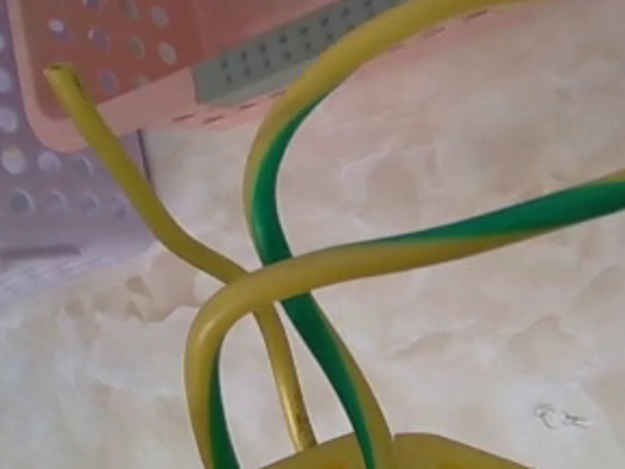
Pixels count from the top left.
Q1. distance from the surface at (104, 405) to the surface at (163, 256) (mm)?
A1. 69 mm.

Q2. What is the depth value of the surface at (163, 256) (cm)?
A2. 34.6 cm.

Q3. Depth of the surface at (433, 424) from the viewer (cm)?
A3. 28.4 cm.

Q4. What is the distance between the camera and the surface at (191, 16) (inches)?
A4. 12.9 in.

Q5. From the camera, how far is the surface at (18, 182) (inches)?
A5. 11.3 in.

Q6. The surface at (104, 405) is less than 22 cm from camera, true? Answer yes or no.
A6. No.

